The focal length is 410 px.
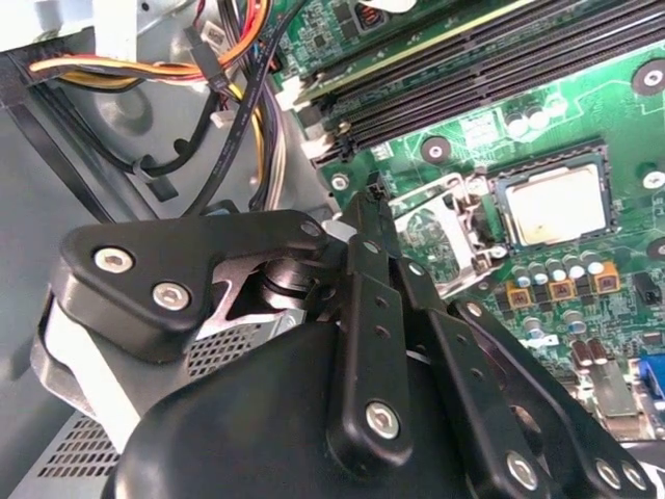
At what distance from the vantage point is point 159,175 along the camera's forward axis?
8.43 inches

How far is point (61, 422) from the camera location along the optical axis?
6.46 inches

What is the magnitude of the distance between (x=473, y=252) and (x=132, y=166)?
17.6 cm

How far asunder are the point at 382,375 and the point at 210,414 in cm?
3.0

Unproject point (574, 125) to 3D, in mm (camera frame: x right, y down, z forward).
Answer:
(90, -45, 152)

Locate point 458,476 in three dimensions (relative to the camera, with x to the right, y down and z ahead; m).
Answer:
(0.021, 0.039, 0.068)

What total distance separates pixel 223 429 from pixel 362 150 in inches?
5.20

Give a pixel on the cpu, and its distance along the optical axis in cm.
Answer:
(556, 203), 16.3 cm

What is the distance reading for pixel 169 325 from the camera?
0.228 ft

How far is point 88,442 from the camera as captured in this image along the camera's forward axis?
14.0 cm

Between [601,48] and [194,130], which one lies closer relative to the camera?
[601,48]

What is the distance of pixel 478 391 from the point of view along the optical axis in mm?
80

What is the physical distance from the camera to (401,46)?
12.2 cm

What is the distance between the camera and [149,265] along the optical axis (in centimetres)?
7.7

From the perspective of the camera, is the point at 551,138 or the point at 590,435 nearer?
the point at 590,435

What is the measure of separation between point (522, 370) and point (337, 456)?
62 millimetres

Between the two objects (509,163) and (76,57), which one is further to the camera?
(509,163)

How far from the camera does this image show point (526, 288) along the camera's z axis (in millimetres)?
192
